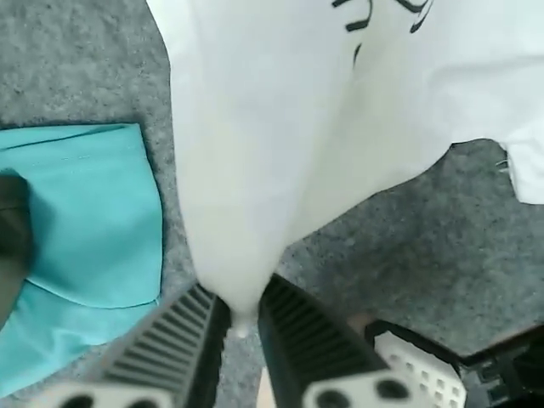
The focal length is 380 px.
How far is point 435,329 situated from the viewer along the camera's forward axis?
0.229 m

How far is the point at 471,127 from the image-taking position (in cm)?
18.5

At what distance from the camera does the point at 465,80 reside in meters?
0.178

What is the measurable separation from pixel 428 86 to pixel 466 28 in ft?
0.093

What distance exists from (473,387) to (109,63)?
0.280 metres

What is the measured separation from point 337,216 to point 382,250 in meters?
0.034

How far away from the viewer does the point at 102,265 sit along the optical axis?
201 mm

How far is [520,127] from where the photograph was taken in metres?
0.181

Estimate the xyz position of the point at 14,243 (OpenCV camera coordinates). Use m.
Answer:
(-0.122, 0.018, 0.183)

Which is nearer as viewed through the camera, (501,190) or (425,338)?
(501,190)

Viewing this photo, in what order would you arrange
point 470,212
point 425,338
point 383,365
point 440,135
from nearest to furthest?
point 383,365
point 440,135
point 470,212
point 425,338

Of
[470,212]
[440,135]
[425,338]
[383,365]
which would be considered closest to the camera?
[383,365]

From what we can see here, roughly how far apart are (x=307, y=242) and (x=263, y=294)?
9.9 centimetres

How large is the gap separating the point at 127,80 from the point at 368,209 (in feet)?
0.459

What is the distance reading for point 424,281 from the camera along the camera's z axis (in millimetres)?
220

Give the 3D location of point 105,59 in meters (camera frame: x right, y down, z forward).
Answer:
(-0.080, -0.070, 0.187)

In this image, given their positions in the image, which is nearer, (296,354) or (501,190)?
(296,354)

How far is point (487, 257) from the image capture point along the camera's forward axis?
21.6cm

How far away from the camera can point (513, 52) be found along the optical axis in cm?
17.3

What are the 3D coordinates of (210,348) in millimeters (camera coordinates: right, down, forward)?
(-15, 35, 93)

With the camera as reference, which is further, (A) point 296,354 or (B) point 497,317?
(B) point 497,317

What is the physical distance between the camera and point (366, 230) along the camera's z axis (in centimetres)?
21.1

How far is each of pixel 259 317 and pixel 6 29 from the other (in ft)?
0.603
